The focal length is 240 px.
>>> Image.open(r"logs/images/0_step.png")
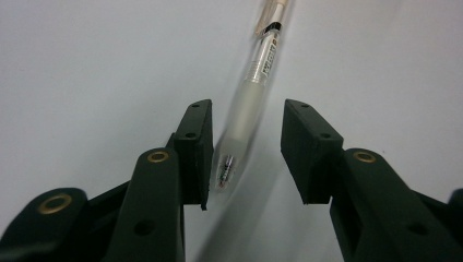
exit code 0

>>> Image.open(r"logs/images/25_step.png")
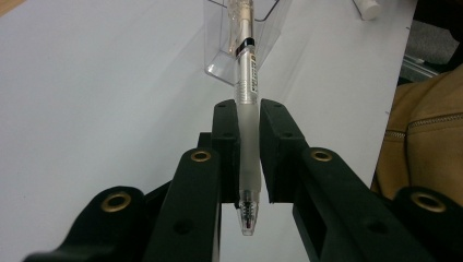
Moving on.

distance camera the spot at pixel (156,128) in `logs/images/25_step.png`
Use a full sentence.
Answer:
Measured from the camera, the spot at pixel (156,128) in `logs/images/25_step.png` is 262 mm away.
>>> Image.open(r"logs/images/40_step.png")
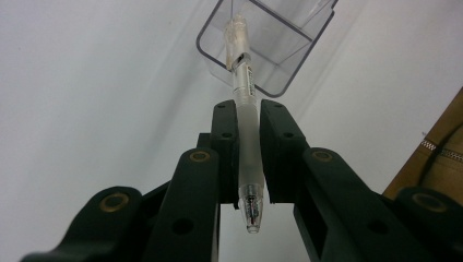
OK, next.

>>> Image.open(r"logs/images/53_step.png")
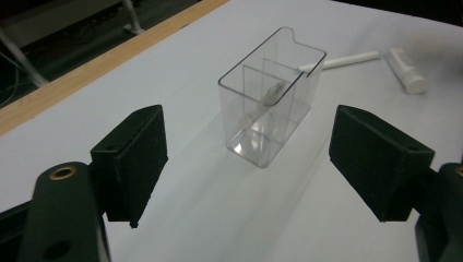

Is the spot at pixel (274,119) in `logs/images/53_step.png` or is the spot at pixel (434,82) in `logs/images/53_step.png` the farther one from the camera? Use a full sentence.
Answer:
Ranking the spot at pixel (274,119) in `logs/images/53_step.png` and the spot at pixel (434,82) in `logs/images/53_step.png` by depth, the farther comes out as the spot at pixel (434,82) in `logs/images/53_step.png`.
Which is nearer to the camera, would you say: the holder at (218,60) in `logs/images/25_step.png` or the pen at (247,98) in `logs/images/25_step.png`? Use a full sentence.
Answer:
Out of the holder at (218,60) in `logs/images/25_step.png` and the pen at (247,98) in `logs/images/25_step.png`, closest to the camera is the pen.
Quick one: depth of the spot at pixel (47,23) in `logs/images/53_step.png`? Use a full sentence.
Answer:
The camera is separated from the spot at pixel (47,23) in `logs/images/53_step.png` by 1408 mm.
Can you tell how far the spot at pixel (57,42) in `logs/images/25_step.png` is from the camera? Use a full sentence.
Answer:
The estimated depth of the spot at pixel (57,42) in `logs/images/25_step.png` from the camera is 301 mm.
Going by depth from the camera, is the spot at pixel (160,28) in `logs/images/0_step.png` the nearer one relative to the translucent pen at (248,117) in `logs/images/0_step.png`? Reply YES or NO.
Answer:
NO.
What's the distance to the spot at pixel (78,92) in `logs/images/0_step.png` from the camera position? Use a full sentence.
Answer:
The z-distance from the camera to the spot at pixel (78,92) in `logs/images/0_step.png` is 123 mm.
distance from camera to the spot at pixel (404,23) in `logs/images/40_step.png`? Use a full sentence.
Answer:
Relative to the camera, the spot at pixel (404,23) in `logs/images/40_step.png` sits at a depth of 239 mm.
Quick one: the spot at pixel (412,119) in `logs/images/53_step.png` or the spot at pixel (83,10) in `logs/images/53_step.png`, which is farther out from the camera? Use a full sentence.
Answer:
Checking the spot at pixel (83,10) in `logs/images/53_step.png` against the spot at pixel (412,119) in `logs/images/53_step.png`, the farther from the camera turns out to be the spot at pixel (83,10) in `logs/images/53_step.png`.
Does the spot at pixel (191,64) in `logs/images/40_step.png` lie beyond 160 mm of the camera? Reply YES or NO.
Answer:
YES.
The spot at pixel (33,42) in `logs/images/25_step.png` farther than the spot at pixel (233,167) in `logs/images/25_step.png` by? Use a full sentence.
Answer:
Seen from the camera, the spot at pixel (33,42) in `logs/images/25_step.png` lies further off than the spot at pixel (233,167) in `logs/images/25_step.png` by about 215 mm.
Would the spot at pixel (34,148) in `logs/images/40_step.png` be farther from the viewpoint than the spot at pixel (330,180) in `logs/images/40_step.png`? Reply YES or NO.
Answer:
YES.
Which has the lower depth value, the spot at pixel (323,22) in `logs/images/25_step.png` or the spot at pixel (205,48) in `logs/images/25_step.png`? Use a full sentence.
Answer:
Between the spot at pixel (323,22) in `logs/images/25_step.png` and the spot at pixel (205,48) in `logs/images/25_step.png`, the one that comes first in depth is the spot at pixel (205,48) in `logs/images/25_step.png`.
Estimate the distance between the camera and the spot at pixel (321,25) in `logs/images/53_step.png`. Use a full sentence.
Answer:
The spot at pixel (321,25) in `logs/images/53_step.png` has a depth from the camera of 484 mm.
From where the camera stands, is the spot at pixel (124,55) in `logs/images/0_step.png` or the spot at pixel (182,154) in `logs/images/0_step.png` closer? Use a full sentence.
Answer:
Checking the spot at pixel (124,55) in `logs/images/0_step.png` against the spot at pixel (182,154) in `logs/images/0_step.png`, the one with less depth is the spot at pixel (182,154) in `logs/images/0_step.png`.
